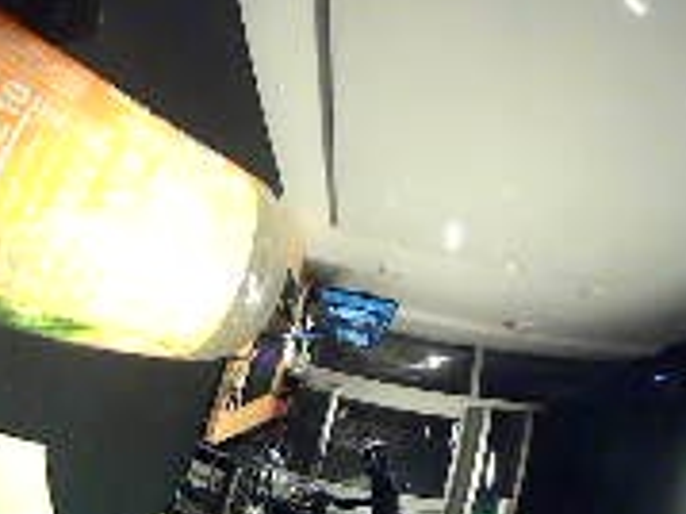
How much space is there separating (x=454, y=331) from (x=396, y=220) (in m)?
1.35

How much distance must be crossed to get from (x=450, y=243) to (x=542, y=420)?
3306 mm

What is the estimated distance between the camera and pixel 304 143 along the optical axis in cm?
73.8

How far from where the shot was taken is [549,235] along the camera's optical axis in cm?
81.3

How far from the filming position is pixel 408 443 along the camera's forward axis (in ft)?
9.30

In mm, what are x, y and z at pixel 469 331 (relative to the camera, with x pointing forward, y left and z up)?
(1890, -858, -516)

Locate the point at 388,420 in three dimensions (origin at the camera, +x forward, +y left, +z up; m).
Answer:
(2.940, -0.500, -1.761)

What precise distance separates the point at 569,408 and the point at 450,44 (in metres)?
3.93

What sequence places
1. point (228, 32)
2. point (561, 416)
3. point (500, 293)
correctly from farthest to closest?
point (561, 416), point (500, 293), point (228, 32)

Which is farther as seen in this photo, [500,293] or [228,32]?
[500,293]

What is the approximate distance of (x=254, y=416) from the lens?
3.471 ft

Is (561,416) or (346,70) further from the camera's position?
(561,416)

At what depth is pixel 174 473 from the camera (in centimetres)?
46.5

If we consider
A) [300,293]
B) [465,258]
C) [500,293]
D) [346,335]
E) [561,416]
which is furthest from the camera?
[561,416]

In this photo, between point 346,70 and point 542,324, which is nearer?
point 346,70

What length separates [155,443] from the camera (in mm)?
407

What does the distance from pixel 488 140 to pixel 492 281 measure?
76.7 cm

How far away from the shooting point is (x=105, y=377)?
0.30 meters

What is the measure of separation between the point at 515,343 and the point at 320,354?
1.63 meters

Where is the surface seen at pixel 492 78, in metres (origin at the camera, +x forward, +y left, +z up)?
(0.466, -0.292, 0.337)

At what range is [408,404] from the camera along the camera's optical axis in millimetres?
2221

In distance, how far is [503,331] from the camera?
173.5 centimetres

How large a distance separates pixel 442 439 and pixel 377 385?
134.8cm
